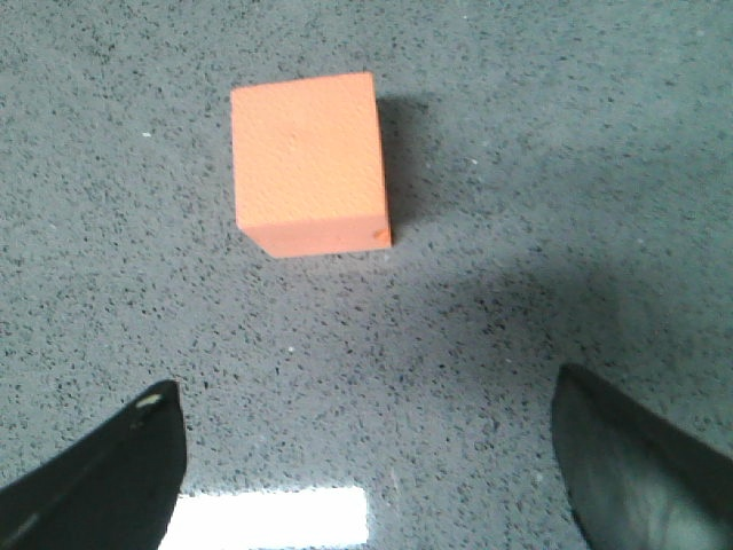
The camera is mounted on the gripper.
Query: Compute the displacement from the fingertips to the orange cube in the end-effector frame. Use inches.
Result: 0.9 inches to the left, 1.0 inches up, 5.0 inches forward.
